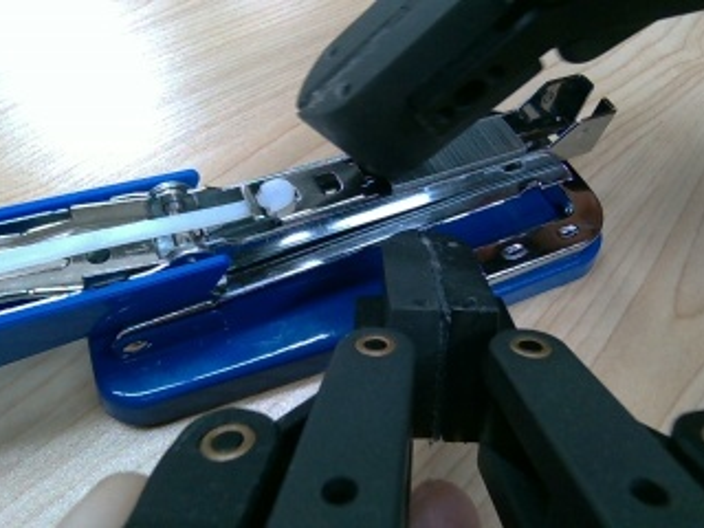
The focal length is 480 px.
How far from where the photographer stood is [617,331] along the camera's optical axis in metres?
0.12

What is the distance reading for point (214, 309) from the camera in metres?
0.10

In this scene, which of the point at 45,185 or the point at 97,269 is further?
the point at 45,185

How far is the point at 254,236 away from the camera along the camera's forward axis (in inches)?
3.78

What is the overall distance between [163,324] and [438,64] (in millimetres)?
71

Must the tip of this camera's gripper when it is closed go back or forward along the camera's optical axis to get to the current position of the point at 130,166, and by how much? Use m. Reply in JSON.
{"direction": "forward", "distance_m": 0.030}

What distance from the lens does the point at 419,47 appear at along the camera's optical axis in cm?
7.6

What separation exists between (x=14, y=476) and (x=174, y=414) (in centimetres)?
3.1

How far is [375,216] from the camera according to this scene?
10.5 cm

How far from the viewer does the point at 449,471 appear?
0.10 meters

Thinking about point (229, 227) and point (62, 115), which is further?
point (62, 115)

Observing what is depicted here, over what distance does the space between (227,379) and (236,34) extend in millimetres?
142

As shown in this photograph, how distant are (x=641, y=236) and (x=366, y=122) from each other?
0.11 m

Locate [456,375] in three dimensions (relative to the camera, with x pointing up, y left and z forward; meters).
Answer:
(-0.015, -0.014, 0.064)

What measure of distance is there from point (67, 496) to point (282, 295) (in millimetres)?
56

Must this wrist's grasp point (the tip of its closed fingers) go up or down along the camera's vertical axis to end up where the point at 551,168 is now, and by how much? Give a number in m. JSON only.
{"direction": "up", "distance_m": 0.033}

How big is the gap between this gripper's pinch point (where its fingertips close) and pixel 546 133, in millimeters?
52

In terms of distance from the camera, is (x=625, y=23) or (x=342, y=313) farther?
(x=342, y=313)

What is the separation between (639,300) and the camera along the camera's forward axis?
0.13m

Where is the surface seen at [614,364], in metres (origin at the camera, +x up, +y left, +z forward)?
(-0.026, -0.068, 0.120)

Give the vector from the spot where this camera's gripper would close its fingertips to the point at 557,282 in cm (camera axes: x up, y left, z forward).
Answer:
(0.2, -4.1, 1.5)

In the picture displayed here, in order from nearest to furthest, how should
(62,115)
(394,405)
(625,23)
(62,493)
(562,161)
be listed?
(394,405), (625,23), (62,493), (562,161), (62,115)

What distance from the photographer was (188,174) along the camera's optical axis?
0.328ft

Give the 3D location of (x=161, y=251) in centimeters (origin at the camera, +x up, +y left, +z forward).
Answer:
(0.2, 3.5, 9.0)

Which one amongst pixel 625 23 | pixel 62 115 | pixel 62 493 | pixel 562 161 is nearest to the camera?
pixel 625 23

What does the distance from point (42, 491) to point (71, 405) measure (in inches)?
0.66

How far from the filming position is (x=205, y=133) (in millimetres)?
153
